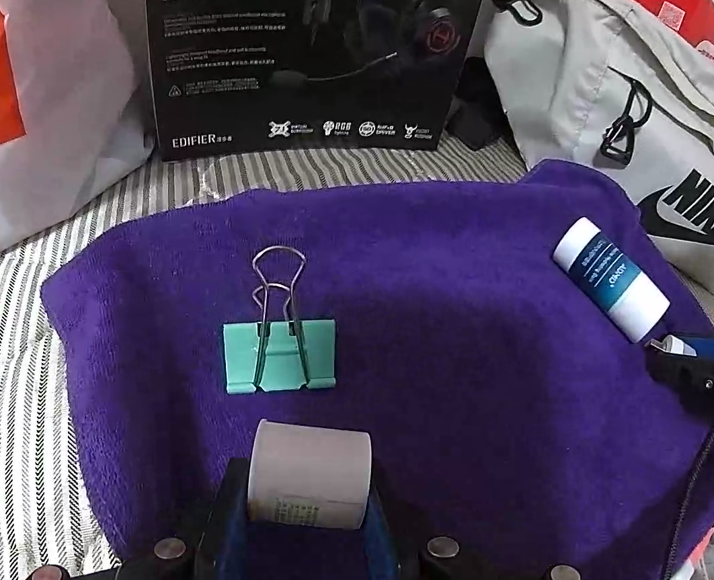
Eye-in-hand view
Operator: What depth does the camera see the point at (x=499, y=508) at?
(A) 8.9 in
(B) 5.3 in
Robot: B
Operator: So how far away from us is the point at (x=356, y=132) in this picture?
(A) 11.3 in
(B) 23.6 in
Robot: A
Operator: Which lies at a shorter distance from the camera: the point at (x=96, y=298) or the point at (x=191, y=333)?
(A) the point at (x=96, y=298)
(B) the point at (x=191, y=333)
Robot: A
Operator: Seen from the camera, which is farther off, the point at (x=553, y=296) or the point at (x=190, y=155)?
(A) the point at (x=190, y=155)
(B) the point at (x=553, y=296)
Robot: A
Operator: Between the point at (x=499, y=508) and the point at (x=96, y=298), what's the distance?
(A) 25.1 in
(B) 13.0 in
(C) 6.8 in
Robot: C
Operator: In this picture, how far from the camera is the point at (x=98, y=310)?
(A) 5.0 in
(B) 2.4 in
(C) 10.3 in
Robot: A
